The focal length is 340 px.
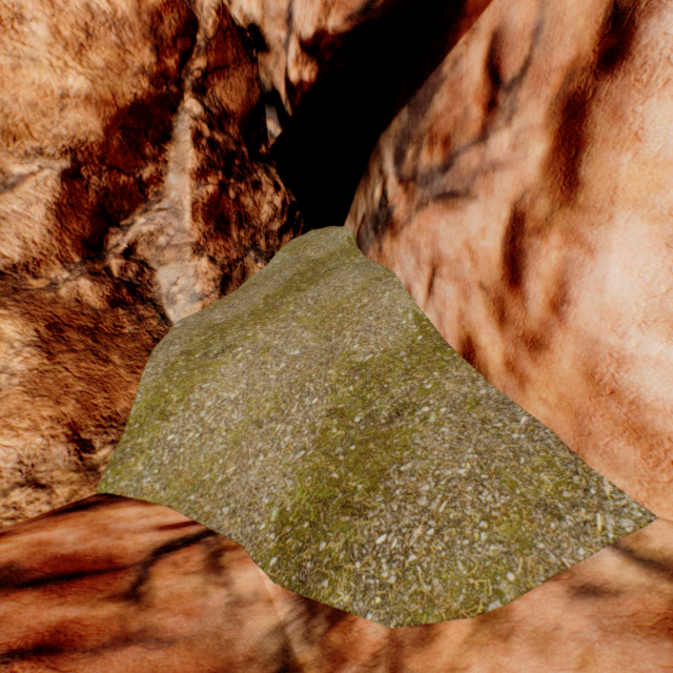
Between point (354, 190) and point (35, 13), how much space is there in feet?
18.6

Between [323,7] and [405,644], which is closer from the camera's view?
[405,644]

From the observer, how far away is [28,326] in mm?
4520

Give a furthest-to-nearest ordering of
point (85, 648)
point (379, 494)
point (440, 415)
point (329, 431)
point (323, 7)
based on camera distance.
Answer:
point (323, 7) → point (329, 431) → point (440, 415) → point (379, 494) → point (85, 648)

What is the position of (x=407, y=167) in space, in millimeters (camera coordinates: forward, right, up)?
(5363, 1131, 2690)

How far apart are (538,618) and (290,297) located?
17.5 feet

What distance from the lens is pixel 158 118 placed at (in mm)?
5570

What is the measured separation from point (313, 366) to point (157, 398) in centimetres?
245

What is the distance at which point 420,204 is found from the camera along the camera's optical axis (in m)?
5.02

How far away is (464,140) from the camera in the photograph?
12.9 ft

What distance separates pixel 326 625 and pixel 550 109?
14.6ft

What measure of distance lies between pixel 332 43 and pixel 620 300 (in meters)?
5.03

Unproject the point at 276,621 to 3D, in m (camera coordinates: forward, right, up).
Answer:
(2.55, -0.46, -2.16)

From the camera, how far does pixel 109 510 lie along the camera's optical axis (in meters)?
3.86

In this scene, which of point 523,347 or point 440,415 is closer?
point 523,347

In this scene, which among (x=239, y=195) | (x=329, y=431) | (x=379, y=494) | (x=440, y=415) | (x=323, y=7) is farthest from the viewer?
(x=239, y=195)

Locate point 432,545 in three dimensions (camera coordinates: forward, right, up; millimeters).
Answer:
(2623, 750, -1627)

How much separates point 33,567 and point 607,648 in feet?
13.7

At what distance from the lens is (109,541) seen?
131 inches

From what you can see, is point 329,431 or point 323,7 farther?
point 323,7

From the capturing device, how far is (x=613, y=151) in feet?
7.84

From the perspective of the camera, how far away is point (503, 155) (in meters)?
3.36

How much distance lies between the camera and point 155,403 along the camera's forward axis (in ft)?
16.5
